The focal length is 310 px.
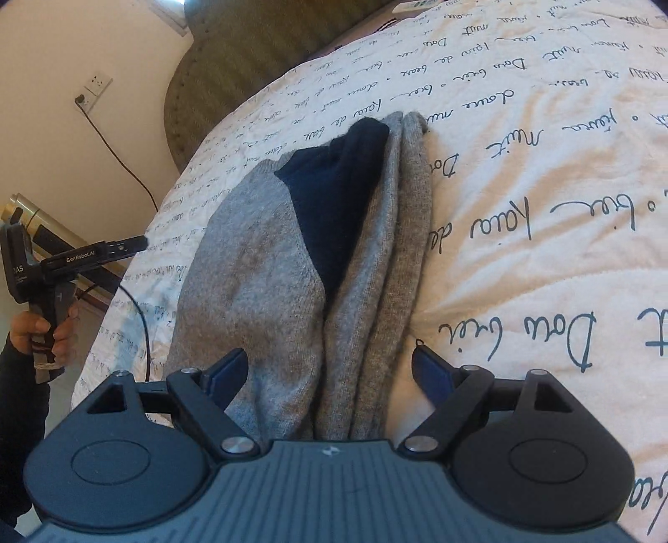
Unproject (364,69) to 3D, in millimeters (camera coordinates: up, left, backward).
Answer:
(334, -53, -409)

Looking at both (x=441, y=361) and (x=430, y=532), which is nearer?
(x=430, y=532)

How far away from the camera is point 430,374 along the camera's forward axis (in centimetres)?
11.0

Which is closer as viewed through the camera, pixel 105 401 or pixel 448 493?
pixel 448 493

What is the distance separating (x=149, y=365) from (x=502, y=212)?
0.425 meters

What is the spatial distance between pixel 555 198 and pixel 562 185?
11mm

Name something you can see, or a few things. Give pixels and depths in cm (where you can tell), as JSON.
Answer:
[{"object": "bedspread", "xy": [542, 216], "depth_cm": 13.8}, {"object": "grey garment", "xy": [266, 267]}, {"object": "dark navy panel", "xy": [334, 196]}]

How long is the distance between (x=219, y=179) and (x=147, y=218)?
72.6 cm

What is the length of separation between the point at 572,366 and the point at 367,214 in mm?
136

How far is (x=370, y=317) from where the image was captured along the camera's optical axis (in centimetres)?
14.5

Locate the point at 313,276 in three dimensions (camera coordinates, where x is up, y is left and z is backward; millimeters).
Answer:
(1, 9, -166)

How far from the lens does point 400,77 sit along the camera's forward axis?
0.329m

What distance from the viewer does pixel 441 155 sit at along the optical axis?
216mm

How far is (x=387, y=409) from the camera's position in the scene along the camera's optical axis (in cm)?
14.2

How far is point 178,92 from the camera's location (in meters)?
0.873

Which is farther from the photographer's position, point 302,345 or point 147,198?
point 147,198

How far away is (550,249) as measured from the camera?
0.418ft

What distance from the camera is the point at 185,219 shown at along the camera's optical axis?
544 mm
